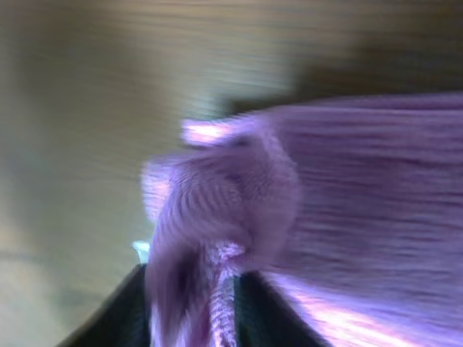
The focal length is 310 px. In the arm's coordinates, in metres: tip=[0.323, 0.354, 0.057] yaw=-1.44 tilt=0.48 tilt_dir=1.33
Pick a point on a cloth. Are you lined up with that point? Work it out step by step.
Cloth: pixel (332, 194)
Where the gripper would land: (188, 287)
Offset right in the image ≈ 0.036 m
Offset up in the image ≈ 0.020 m
Image right, in the arm's axes = (cos(yaw), sin(yaw)) = (cos(-1.44), sin(-1.44)) = (0.130, -0.991)
Image up, in the arm's axes = (-sin(yaw), cos(yaw)) = (0.991, 0.130)
Move = offset right × image right + offset up × image up = 0.036 × (0.130, -0.991) + 0.020 × (0.991, 0.130) = (0.025, -0.033) m
New position = tip + move = (0.323, 0.354) + (0.025, -0.033) = (0.348, 0.321) m
Length of the move = √(0.025² + (-0.033)²) = 0.041 m
Lined up (within 0.02 m)? 0.041 ≥ 0.02, so no
